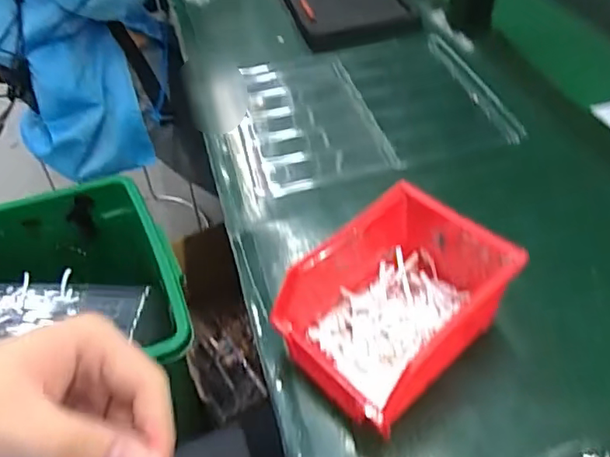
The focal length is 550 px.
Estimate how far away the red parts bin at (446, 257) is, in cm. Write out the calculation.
Endpoints: (474, 221), (315, 385)
True span: about 15.8 cm
Span in pixels = sqrt((474 - 315)^2 + (385 - 221)^2) = 228 px
Depth = focal length * true span / span in pixels = 550 * 15.8 / 228 = 38.1 cm
